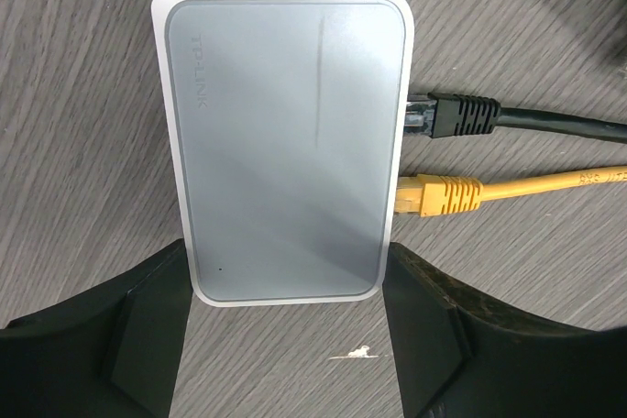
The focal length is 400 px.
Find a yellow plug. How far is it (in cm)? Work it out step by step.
Position in the image: (432, 195)
Edge pixels: (437, 215), (439, 176)
Size in pixels = √((439 - 437)² + (215 - 176)²) = 39 px
True size ≈ 1.4 cm
Depth = focal length × true size / size in pixels = 400 × 1.4 / 39 = 14.4 cm
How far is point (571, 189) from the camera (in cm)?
15.4
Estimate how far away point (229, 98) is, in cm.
11.2
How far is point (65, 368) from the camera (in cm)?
6.4
